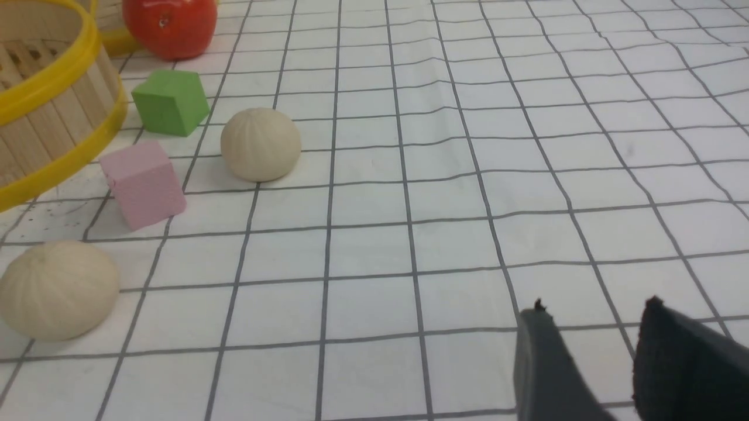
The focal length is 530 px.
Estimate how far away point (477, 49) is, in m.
0.472
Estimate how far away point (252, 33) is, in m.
0.514
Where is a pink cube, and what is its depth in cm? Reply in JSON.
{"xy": [136, 167], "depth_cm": 30.4}
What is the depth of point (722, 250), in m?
0.288
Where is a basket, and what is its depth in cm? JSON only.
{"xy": [63, 100], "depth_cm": 34.5}
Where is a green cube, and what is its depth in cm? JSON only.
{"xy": [170, 100], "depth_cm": 37.1}
